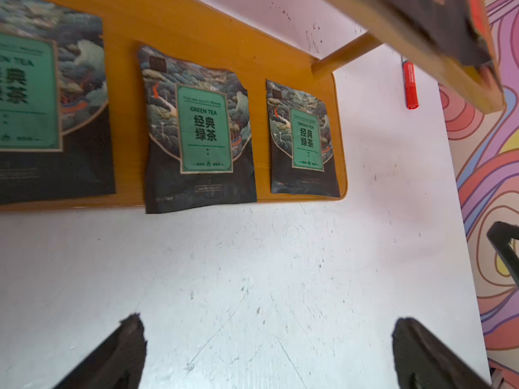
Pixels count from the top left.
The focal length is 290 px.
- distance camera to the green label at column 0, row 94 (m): 0.119
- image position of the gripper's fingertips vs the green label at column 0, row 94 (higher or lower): lower
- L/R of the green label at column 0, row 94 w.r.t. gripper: left
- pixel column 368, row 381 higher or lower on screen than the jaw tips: lower
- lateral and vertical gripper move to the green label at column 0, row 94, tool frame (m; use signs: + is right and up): -0.112, 0.061
